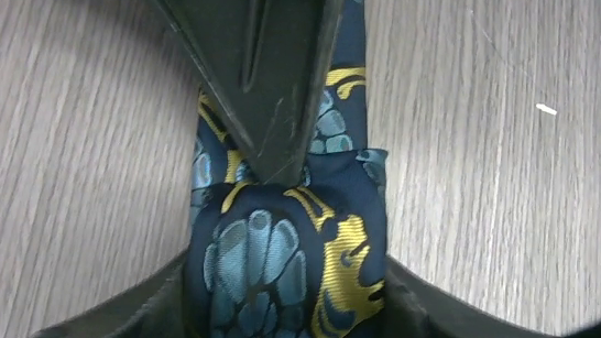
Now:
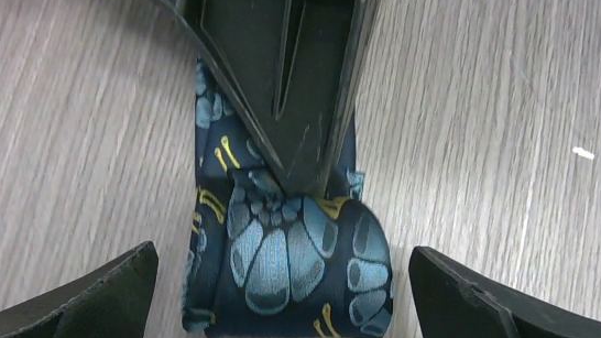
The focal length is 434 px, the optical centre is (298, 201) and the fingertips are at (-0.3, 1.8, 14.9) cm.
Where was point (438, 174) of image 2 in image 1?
[409, 134]
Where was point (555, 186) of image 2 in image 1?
[522, 142]
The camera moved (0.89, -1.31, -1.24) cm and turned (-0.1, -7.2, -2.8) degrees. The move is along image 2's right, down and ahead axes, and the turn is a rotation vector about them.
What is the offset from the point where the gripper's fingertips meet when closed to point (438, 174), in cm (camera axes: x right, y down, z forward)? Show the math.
Match in image 1: (409, 134)
Lens distortion: small
Without the rotation = (409, 134) rotated by (0.1, 7.2, 2.8) degrees = (473, 137)
Disparity in y = 137 - 174 = -37 px
Pixels from centre = 137 - 201 = -64 px
Depth = (focal length * move down - pixels from centre * move ahead) / disparity = (434 * (-1.31) - (-64) * (-1.24)) / (-37) = (-568.54 - 79.36) / (-37) = -647.9 / (-37) = 17.5 cm
Right of the camera = (x - centre x) * depth / focal length = (438 - 298) * 17.5 / 434 = 5.6 cm
Down from the camera = (y - centre y) * depth / focal length = (174 - 201) * 17.5 / 434 = -1.1 cm
Offset = (right, down, depth) - fingertips = (5.6, -1.1, 17.5) - (-0.3, 1.8, 14.9) = (5.9, -2.9, 2.6) cm
Between the fingers? no
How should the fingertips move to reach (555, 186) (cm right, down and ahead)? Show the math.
Match in image 1: (522, 142)
Lens distortion: small
Without the rotation = (522, 142) rotated by (0.1, 7.2, 2.8) degrees = (599, 150)
Disparity in x = 599 - 555 = 44 px
Pixels from centre = 599 - 298 = 301 px
Depth = (focal length * move right - pixels from centre * move ahead) / disparity = (434 * 0.89 - 301 * (-1.24)) / 44 = (386.26 - (-373.24)) / 44 = 759.5 / 44 = 17.3 cm
Right of the camera = (x - centre x) * depth / focal length = (555 - 298) * 17.3 / 434 = 10.2 cm
Down from the camera = (y - centre y) * depth / focal length = (186 - 201) * 17.3 / 434 = -0.6 cm
Offset = (right, down, depth) - fingertips = (10.2, -0.6, 17.3) - (-0.3, 1.8, 14.9) = (10.5, -2.4, 2.4) cm
Between the fingers? no
